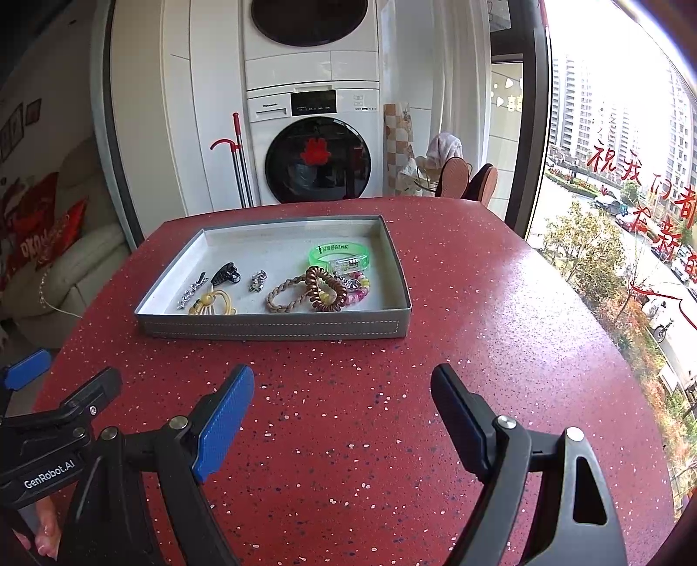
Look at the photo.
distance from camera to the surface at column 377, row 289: 29.5 cm
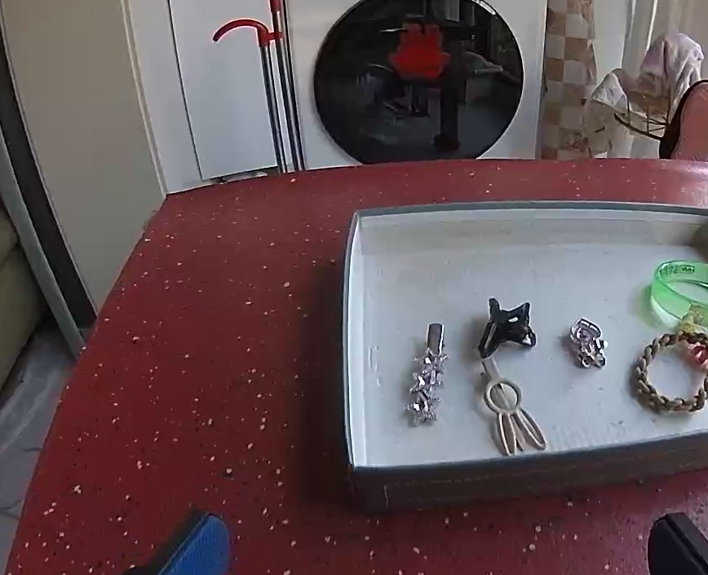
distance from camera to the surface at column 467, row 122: 115.0 cm
